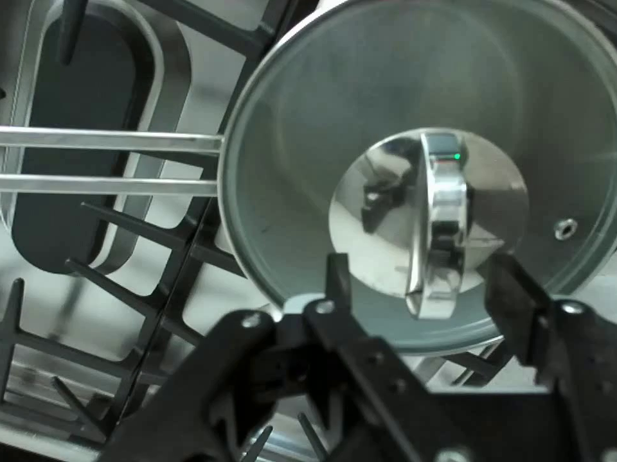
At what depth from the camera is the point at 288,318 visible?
0.420 feet

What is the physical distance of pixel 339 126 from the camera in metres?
0.190

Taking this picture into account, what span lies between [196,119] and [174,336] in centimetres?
20.3

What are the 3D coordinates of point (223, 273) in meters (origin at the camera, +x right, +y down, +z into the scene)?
(-0.073, 0.037, 0.415)

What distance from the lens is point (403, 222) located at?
183 mm

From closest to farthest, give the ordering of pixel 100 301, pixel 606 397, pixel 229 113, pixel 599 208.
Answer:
pixel 606 397, pixel 599 208, pixel 229 113, pixel 100 301

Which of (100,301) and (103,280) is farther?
(100,301)

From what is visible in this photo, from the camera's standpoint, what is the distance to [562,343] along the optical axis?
3.88 inches

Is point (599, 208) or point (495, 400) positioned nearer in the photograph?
point (495, 400)

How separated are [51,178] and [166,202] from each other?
0.655 ft

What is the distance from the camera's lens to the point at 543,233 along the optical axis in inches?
8.02

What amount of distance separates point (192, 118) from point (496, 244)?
0.264 metres

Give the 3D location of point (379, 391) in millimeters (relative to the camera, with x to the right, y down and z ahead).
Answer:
(13, 30, 86)

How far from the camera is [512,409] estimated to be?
0.291 ft

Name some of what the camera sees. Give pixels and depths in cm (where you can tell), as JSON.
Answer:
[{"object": "glass lid", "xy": [429, 70]}, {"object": "upright steel loop handle", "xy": [446, 212], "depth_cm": 15.9}, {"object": "black grates", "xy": [128, 288]}]

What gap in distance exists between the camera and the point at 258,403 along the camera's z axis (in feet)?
0.383

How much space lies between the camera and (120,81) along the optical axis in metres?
0.333

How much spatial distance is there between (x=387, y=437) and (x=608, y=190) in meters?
0.167
